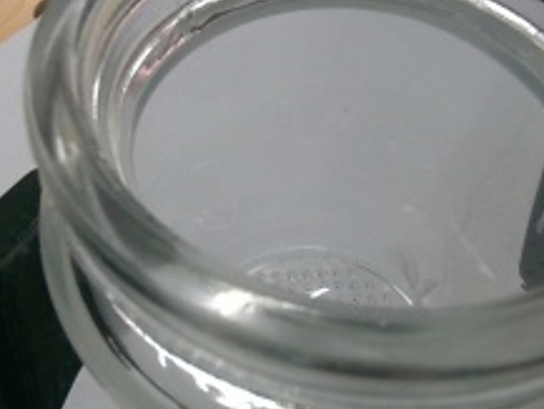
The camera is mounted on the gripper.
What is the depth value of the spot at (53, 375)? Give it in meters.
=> 0.082 meters from the camera.
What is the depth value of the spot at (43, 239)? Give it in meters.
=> 0.079 meters from the camera.
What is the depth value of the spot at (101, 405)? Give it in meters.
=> 0.207 meters from the camera.
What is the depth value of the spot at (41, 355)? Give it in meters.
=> 0.079 meters from the camera.
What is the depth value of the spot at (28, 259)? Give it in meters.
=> 0.076 meters from the camera.
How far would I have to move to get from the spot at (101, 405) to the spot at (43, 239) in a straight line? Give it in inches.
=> Estimated: 5.9 inches.
